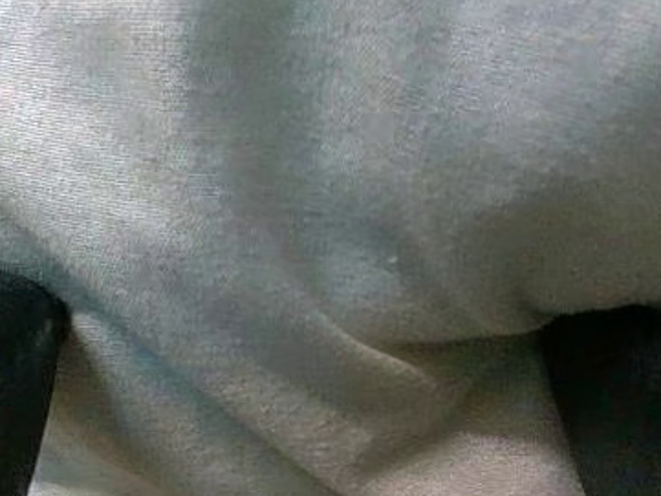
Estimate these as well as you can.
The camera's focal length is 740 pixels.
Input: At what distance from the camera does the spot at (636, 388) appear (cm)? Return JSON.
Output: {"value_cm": 8.3}
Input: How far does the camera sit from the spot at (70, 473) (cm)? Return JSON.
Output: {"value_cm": 11.1}
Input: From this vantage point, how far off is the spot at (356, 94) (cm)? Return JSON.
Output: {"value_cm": 6.6}
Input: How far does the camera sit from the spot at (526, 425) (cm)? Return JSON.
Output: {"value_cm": 10.1}
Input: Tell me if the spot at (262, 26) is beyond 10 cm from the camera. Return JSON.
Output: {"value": false}
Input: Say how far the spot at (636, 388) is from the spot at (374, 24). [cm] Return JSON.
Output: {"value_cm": 4.8}
